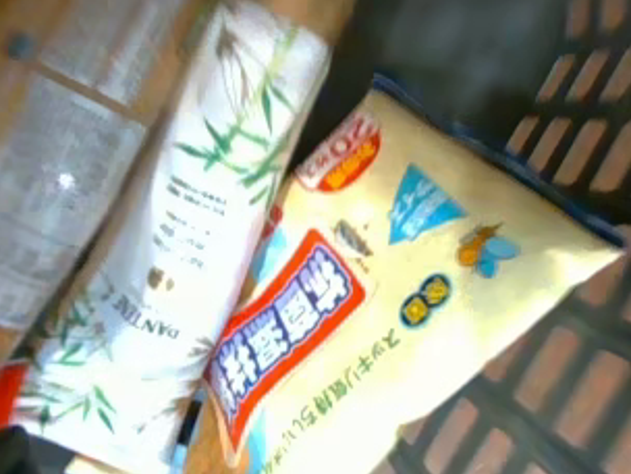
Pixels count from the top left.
How far does the spot at (169, 377) lie from the point of view of this shot?
A: 0.400 m
B: 0.253 m
C: 0.160 m
D: 0.101 m
Answer: B: 0.253 m
Tell me the depth offset from the spot at (260, 202) to the spot at (331, 100).
A: 0.012 m
B: 0.022 m
C: 0.038 m
Answer: C: 0.038 m
Give me the depth of the spot at (349, 102).
A: 0.156 m
B: 0.084 m
C: 0.288 m
Answer: C: 0.288 m
